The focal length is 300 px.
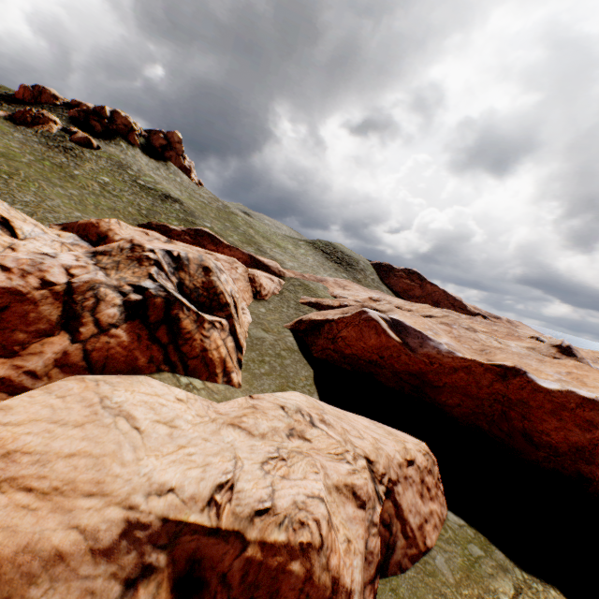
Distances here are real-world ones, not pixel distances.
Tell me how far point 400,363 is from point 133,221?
110 feet

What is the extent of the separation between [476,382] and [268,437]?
17648 mm

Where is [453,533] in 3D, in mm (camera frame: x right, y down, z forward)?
(7615, 11595, 14812)

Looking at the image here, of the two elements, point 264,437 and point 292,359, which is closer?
point 264,437

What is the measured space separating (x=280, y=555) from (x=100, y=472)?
18.0 ft

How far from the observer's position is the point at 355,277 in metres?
60.1

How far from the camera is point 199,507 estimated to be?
825cm

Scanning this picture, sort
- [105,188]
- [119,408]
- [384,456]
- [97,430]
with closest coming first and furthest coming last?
[97,430], [119,408], [384,456], [105,188]

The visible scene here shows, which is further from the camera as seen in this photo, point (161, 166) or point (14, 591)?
point (161, 166)

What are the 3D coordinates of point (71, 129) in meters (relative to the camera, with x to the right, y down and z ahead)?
(-35.74, -26.64, 46.97)

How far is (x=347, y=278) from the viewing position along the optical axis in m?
57.7

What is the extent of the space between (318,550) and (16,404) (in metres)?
10.3

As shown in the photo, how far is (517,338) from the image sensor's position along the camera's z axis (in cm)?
4428

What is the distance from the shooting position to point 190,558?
7.53 m

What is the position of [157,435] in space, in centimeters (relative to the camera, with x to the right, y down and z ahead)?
(-487, 468, 1030)

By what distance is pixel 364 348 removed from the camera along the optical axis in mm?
23953

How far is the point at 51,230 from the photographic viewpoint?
21.8 metres

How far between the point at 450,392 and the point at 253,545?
66.8 feet

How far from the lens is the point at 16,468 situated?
7918 mm

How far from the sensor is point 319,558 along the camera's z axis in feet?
26.4

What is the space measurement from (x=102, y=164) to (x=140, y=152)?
45.5 feet

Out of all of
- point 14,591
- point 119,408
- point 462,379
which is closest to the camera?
point 14,591
